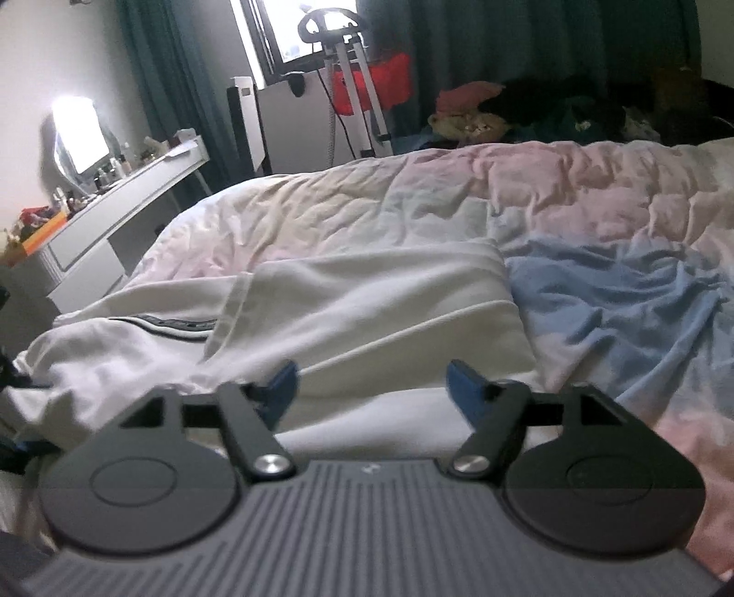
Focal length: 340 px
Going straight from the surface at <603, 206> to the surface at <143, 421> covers 470 mm.
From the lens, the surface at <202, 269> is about 424 mm away.
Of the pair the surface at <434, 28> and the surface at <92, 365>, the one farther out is the surface at <434, 28>.
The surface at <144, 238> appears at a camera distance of 1546 mm.
